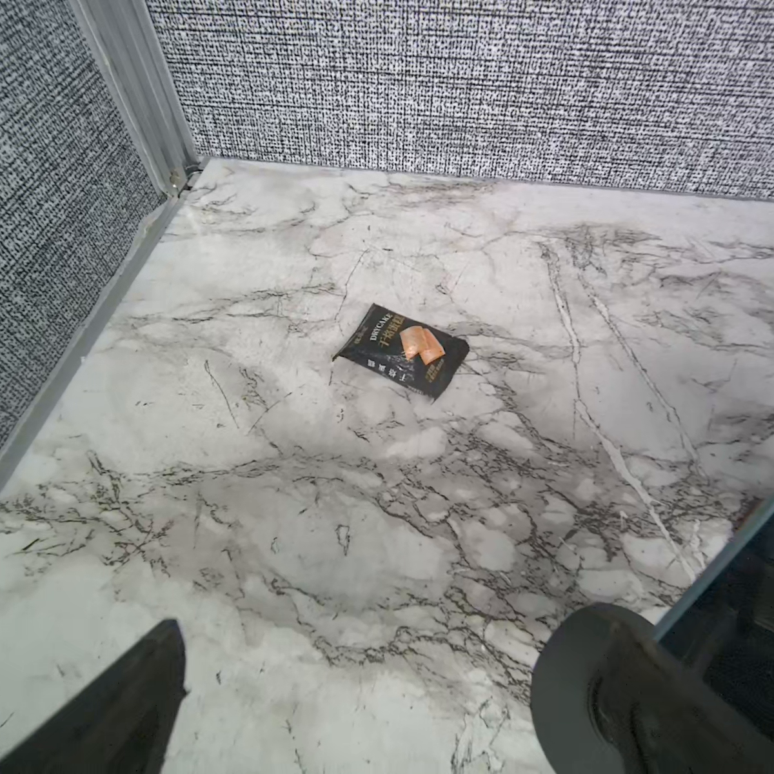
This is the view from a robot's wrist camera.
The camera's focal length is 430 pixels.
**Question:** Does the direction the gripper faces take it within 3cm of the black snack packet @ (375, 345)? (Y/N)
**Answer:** Y

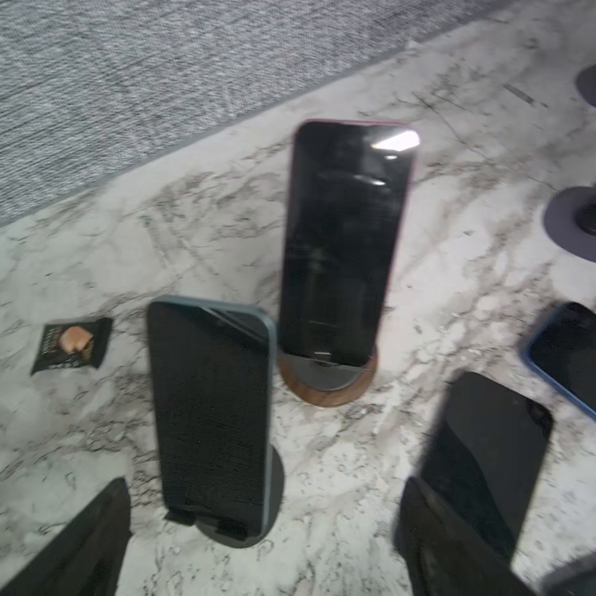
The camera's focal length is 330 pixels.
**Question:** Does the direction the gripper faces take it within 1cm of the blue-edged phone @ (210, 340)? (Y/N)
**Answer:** N

